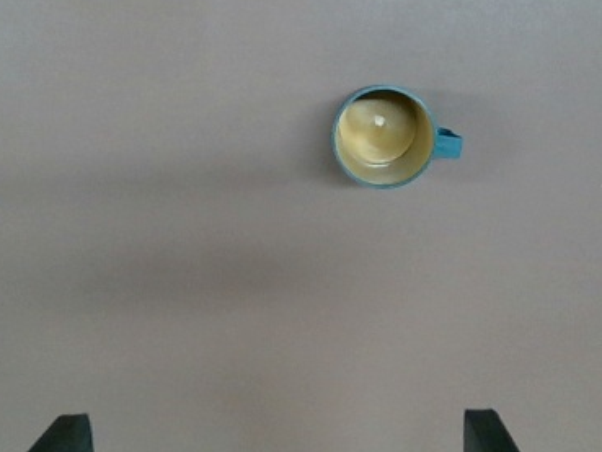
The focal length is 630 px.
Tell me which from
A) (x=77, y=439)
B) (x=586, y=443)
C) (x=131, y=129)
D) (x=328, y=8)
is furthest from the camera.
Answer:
(x=586, y=443)

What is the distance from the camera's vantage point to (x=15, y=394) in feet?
2.28

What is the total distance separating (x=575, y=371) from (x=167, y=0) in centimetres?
53.5

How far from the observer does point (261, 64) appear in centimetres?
57.8

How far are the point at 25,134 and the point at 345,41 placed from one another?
321mm

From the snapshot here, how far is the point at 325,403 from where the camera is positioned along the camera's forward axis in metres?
0.67

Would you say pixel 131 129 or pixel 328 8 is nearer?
pixel 328 8

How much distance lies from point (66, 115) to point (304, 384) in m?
0.36

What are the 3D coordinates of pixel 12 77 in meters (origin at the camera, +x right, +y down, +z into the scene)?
(-0.275, -0.142, 0.602)

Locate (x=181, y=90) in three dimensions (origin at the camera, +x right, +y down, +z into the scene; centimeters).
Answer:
(-11.2, -12.8, 59.1)

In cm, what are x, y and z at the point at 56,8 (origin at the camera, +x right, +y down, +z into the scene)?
(-22.7, -20.2, 58.1)

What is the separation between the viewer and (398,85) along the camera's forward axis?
0.57 metres

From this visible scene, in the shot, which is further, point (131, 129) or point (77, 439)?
point (131, 129)

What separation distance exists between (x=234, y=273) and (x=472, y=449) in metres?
0.50

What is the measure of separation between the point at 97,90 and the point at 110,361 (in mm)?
280

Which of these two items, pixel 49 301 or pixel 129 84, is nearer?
pixel 129 84

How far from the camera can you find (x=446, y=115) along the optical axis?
22.68 inches

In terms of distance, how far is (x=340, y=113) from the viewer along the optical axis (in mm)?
571

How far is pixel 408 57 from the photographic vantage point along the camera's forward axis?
1.854 ft

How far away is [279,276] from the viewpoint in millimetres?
632

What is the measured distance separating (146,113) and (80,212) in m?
0.12

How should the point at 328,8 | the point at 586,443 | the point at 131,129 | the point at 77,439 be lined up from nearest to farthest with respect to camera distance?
1. the point at 77,439
2. the point at 328,8
3. the point at 131,129
4. the point at 586,443

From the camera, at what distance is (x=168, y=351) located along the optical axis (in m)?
0.67
